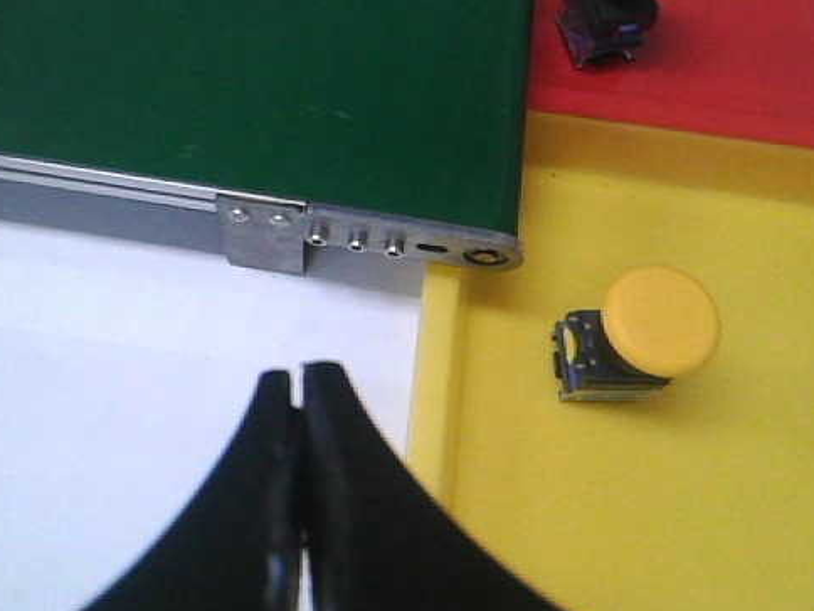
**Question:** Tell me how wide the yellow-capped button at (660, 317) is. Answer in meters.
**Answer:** 0.037 meters

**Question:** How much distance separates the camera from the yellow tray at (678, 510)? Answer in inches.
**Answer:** 12.7 inches

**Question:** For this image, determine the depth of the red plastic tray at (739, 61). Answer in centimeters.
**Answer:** 40.6 centimeters

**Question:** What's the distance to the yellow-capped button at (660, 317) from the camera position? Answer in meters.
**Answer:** 0.275 meters

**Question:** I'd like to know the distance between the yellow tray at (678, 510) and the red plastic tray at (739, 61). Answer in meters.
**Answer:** 0.216 meters

